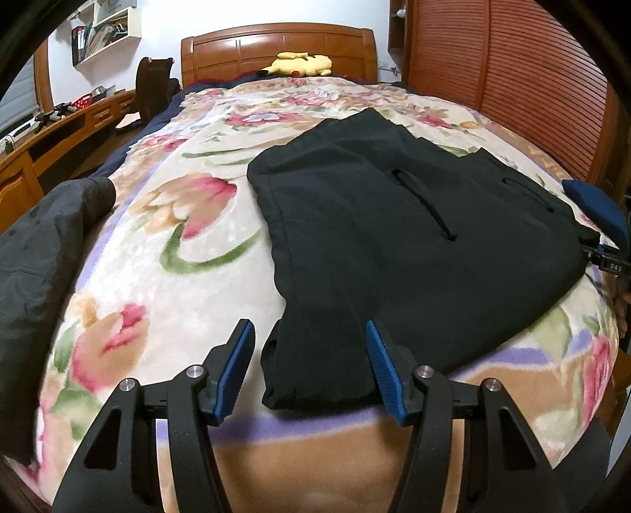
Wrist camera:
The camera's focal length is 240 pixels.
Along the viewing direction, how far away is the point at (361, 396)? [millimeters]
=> About 88 millimeters from the camera.
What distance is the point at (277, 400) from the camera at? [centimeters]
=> About 8.4 centimeters.
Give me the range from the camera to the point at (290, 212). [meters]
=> Close to 0.169 meters.
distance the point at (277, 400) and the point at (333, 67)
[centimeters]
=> They're about 160.6 centimeters apart.
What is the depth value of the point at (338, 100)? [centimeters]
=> I'd estimate 65.6 centimeters.
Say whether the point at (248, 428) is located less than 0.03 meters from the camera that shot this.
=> No
